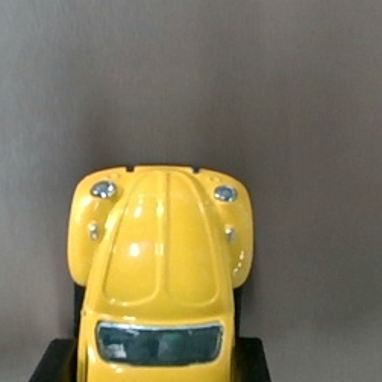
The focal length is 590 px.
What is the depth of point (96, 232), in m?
0.144
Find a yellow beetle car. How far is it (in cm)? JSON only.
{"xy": [160, 337], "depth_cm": 13.4}
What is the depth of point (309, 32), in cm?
16.4
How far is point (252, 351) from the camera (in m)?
0.150
